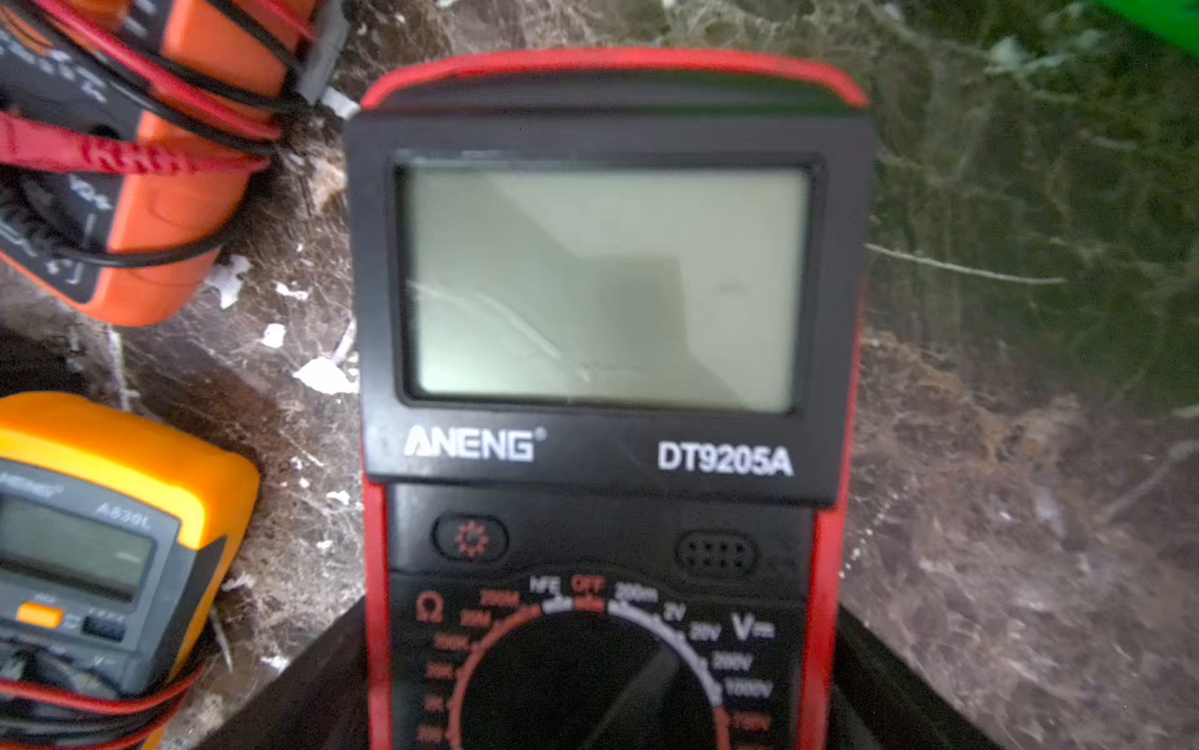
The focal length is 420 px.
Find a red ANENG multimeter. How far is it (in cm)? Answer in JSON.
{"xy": [609, 212], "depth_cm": 5.6}
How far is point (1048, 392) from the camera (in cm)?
12.4
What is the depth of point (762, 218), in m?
0.055
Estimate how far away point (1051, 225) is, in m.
0.118
